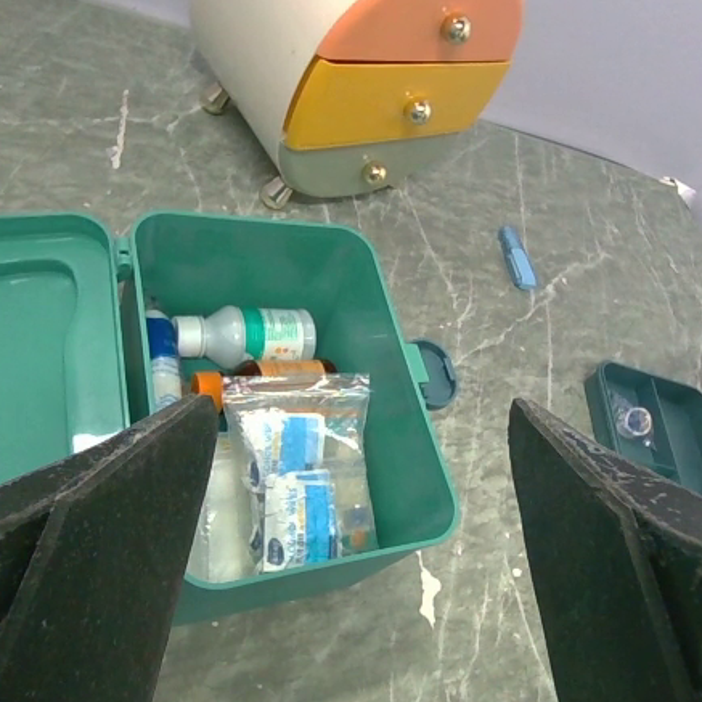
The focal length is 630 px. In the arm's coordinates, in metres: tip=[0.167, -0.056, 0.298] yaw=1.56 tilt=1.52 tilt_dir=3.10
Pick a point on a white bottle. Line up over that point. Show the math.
White bottle: at (235, 334)
Spot straight below the gripper: (214, 586)
Offset right in the image ≈ 0.002 m
Offset up in the image ≈ 0.189 m
Image right, in the arm's axes = (cos(yaw), sin(yaw)) = (cos(1.56), sin(1.56)) = (0.011, 1.000)
Image up, in the arm's axes = (-sin(yaw), cos(yaw)) = (-1.000, 0.011)
Move = offset right × image right + offset up × image up = 0.002 × (0.011, 1.000) + 0.189 × (-1.000, 0.011) = (-0.189, 0.004) m
New position = tip + move = (0.167, -0.056) + (-0.189, 0.004) = (-0.022, -0.052) m
Length of the move = √((-0.189)² + 0.004²) = 0.189 m
Lined up already (within 0.02 m)? 0.189 ≥ 0.02, so no
